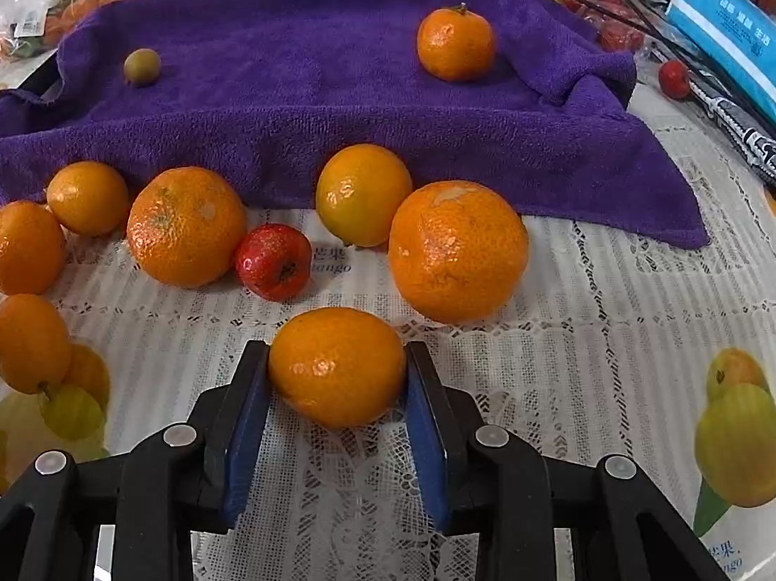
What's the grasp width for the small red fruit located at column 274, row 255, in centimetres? ~2.4 centimeters
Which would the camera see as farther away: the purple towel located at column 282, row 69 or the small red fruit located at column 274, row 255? the purple towel
